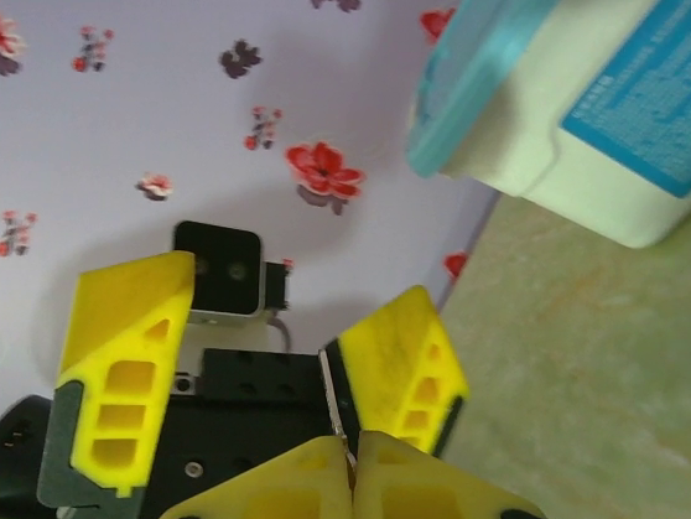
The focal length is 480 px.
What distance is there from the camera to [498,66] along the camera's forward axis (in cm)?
25.4

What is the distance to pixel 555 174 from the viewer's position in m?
0.30

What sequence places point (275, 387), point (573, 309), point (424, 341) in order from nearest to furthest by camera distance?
point (424, 341) → point (275, 387) → point (573, 309)

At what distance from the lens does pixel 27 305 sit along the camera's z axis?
0.64 m

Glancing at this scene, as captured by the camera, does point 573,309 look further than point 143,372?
Yes

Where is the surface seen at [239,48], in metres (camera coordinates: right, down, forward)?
(-0.147, -0.292, 0.672)

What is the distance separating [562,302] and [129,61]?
61.7cm

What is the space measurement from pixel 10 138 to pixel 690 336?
762 mm

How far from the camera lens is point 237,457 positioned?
16.4cm

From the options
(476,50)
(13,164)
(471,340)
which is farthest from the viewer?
(13,164)

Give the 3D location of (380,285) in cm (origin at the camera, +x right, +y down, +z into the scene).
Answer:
(5.1, 3.8, 70.5)

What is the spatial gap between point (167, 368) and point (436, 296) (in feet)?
2.06

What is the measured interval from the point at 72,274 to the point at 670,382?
67.1cm

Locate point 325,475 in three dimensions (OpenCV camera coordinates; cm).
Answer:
(-0.3, 3.4, 7.4)

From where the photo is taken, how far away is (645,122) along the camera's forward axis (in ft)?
0.92

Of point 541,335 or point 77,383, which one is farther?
point 541,335

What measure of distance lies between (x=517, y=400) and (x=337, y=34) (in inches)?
21.65

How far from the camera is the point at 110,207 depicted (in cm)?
65.1

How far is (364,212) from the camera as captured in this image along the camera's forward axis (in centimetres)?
70.0

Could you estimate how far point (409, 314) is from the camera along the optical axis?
6.00 inches

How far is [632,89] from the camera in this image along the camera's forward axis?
0.27m

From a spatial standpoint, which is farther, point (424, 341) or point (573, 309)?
point (573, 309)

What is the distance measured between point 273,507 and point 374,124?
0.67 meters
